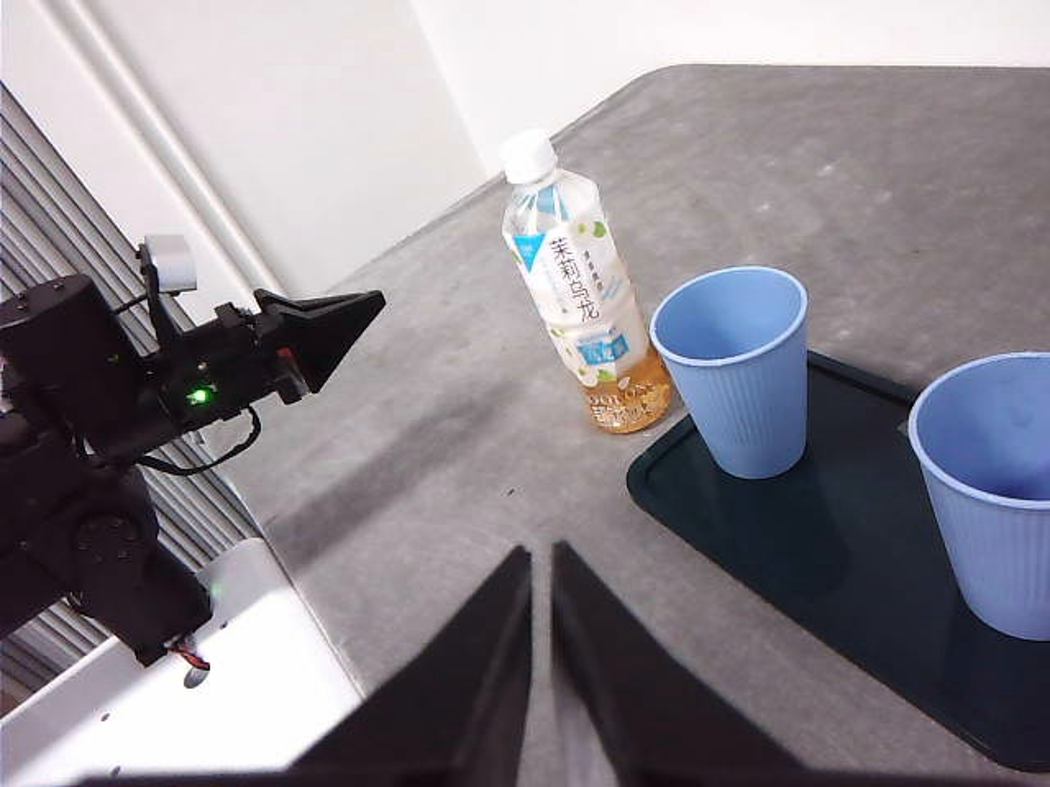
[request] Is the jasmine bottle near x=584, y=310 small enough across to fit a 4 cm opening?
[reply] no
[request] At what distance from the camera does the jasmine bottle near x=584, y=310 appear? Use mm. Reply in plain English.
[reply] The distance between the lens and the jasmine bottle near x=584, y=310 is 434 mm.
